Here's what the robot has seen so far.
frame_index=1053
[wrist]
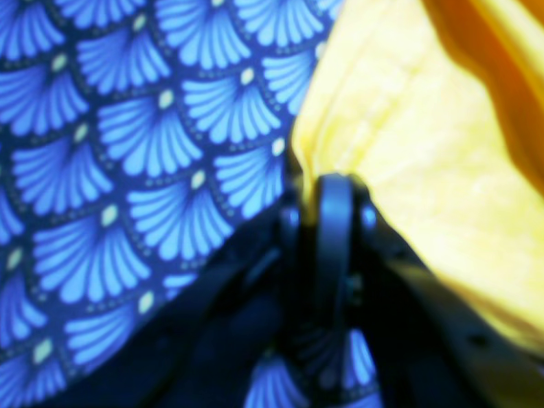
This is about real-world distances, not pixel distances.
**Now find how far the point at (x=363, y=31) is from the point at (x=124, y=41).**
8.7 cm.

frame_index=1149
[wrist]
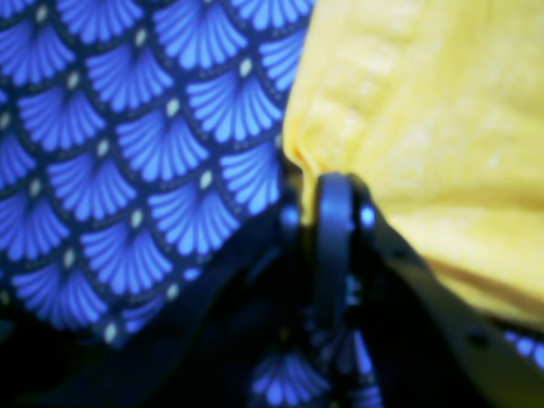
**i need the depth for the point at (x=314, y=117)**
11.5 cm.

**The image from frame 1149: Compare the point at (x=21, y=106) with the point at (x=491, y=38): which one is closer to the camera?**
The point at (x=491, y=38).

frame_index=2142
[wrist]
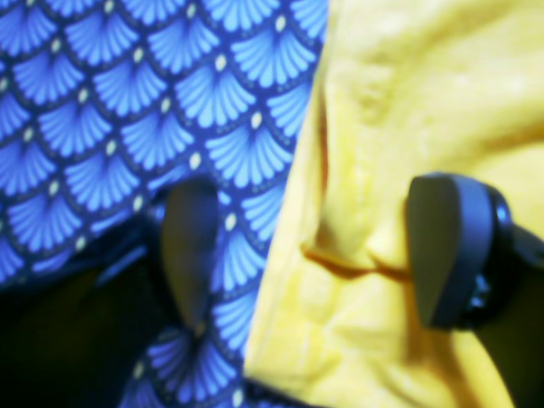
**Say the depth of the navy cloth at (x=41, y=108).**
17.2 cm.

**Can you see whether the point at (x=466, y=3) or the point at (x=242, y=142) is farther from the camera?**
The point at (x=242, y=142).

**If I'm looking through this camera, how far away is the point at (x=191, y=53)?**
15.8 cm.

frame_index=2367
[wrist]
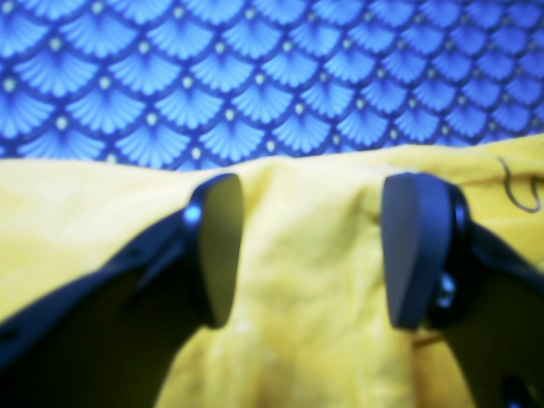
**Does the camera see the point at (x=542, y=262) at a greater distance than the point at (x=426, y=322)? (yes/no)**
Yes.

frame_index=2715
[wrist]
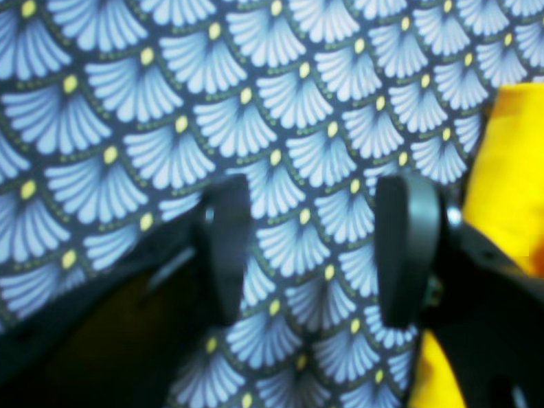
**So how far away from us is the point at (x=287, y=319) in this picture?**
15.4 cm.

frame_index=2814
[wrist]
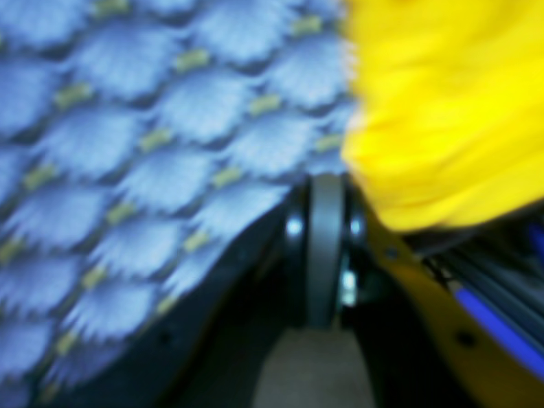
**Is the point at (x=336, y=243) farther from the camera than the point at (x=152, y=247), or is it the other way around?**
The point at (x=152, y=247).

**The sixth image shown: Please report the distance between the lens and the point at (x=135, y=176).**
13.7 cm.

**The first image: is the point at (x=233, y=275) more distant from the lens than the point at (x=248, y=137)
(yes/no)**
No.

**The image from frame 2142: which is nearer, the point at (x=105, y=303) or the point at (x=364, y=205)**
The point at (x=105, y=303).

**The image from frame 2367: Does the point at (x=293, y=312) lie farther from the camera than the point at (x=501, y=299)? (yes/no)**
Yes.

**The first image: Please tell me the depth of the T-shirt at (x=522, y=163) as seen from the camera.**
12.2 cm.

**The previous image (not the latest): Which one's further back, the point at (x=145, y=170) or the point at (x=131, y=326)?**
The point at (x=145, y=170).

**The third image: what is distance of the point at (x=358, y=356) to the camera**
11.8 cm.

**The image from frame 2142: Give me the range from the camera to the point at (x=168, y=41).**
16.2 cm.

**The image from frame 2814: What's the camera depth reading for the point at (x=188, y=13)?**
12.4 cm.

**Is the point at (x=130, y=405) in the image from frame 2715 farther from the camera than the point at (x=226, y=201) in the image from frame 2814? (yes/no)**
No.

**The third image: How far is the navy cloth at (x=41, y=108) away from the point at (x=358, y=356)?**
16.4 cm.

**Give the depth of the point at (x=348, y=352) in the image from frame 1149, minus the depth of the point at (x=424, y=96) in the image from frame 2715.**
-6.0 cm.

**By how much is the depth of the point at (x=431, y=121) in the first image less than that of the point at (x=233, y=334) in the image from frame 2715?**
2.5 cm.

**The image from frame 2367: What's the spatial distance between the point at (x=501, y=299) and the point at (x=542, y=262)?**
16.0 cm.

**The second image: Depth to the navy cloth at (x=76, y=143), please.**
14.1 cm.

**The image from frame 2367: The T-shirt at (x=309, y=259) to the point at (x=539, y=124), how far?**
20.6 cm.

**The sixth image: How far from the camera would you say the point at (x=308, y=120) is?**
13.4 cm.

